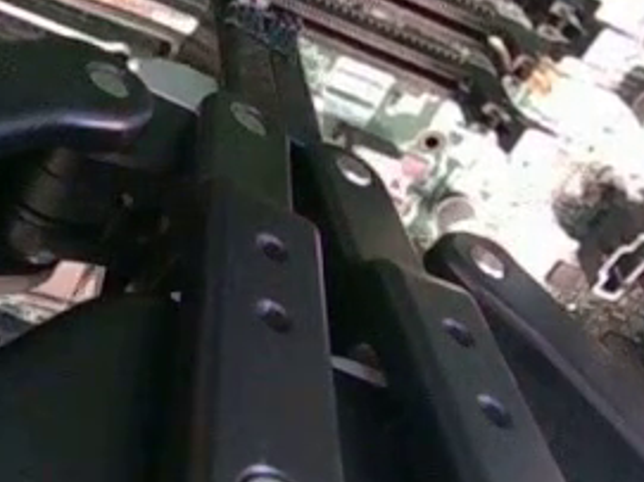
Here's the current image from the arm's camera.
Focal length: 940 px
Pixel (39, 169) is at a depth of 10.4 cm.
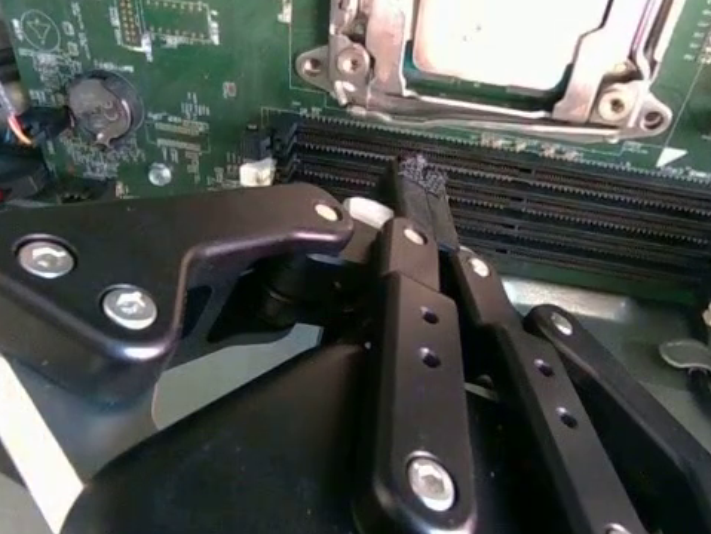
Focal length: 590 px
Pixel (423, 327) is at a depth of 9.0 cm.
